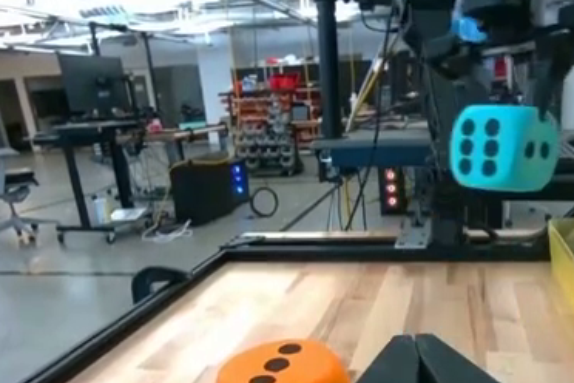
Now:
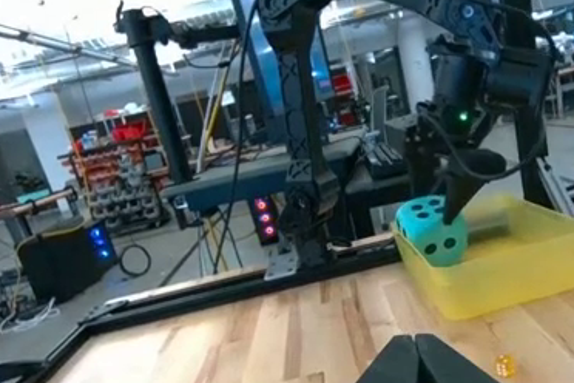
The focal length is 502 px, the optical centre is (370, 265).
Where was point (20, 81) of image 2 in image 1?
[203, 19]
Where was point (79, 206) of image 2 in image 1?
[227, 142]
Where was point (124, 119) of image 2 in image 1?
[281, 69]
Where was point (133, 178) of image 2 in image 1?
[278, 125]
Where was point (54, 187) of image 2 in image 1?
[210, 121]
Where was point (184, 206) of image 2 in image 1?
[328, 160]
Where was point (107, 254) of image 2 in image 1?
[241, 190]
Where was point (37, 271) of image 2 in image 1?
[182, 192]
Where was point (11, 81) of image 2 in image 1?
[195, 18]
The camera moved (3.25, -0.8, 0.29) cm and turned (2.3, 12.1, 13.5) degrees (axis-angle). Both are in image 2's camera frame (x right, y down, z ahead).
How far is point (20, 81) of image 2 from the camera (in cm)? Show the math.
Same point in image 1: (203, 19)
Lens distortion: small
Corrected for the turn = (203, 19) rotated by (-2.3, -12.1, -13.5) degrees = (21, 80)
Disparity in x = 21 - 20 = 1 px, too small to triangulate
Depth: about 447.5 cm
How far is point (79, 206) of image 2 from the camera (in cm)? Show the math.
Same point in image 1: (227, 142)
Lens distortion: small
Corrected for the turn = (227, 142) rotated by (-2.3, -12.1, -13.5) degrees = (80, 205)
Disparity in x = 80 - 79 = 1 px, too small to triangulate
Depth: about 479.8 cm
